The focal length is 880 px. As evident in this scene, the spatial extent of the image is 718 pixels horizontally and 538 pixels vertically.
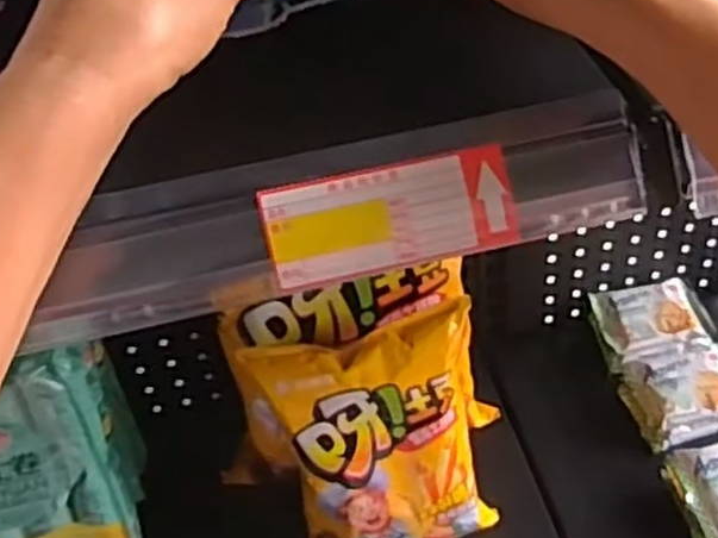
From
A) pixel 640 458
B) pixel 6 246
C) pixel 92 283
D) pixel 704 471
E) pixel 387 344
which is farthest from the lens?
pixel 640 458

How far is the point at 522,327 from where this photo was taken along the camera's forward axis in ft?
2.533

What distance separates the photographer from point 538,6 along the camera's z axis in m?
0.317

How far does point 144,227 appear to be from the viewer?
0.333 meters

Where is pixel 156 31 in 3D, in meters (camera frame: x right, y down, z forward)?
(-0.066, -0.077, 0.289)

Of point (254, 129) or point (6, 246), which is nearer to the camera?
point (6, 246)

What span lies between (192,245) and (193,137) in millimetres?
156

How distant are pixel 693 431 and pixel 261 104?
418 millimetres

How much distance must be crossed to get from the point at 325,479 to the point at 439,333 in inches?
4.75

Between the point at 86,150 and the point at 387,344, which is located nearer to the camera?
the point at 86,150

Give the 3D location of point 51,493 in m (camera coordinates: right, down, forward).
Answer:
(-0.199, 0.146, 0.589)

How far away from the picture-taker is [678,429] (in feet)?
2.178

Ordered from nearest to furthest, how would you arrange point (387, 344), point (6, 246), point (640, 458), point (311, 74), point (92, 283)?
point (6, 246) < point (92, 283) < point (311, 74) < point (387, 344) < point (640, 458)

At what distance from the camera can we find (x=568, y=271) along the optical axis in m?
0.738

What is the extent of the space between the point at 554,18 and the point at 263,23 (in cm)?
16.1

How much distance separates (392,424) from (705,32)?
0.349 metres

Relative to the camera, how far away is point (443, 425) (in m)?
0.574

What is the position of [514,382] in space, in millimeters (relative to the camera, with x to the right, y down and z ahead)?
(134, 98, 754)

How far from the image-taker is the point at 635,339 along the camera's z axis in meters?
0.721

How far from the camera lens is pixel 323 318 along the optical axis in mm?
604

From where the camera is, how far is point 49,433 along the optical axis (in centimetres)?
57.2

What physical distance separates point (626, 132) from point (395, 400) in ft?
0.896

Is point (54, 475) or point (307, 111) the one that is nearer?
point (307, 111)
